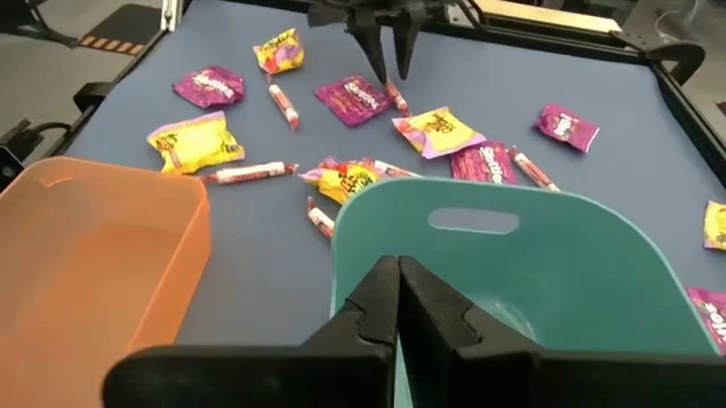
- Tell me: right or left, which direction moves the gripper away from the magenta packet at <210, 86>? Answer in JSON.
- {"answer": "right"}
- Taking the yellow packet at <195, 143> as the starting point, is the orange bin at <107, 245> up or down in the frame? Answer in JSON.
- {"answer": "down"}
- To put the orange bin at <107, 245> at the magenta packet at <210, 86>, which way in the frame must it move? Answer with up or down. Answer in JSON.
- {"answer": "up"}
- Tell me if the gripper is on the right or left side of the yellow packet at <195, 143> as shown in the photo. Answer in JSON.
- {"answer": "right"}
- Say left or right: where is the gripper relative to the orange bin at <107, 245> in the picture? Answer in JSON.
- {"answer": "right"}
